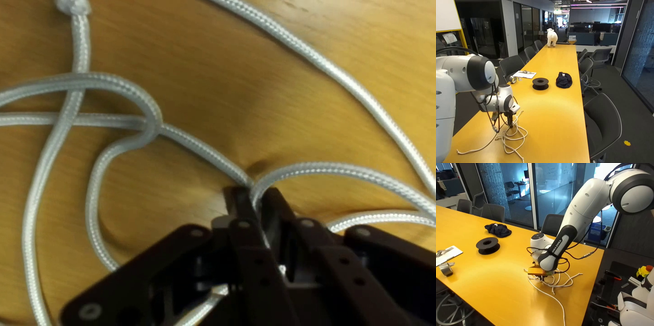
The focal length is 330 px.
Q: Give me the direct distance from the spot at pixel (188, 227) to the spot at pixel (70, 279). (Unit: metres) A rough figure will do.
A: 0.11m
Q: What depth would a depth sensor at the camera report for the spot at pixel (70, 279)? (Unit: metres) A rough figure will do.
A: 0.18m
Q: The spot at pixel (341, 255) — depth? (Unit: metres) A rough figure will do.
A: 0.10m
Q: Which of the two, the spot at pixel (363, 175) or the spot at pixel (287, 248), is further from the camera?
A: the spot at pixel (363, 175)
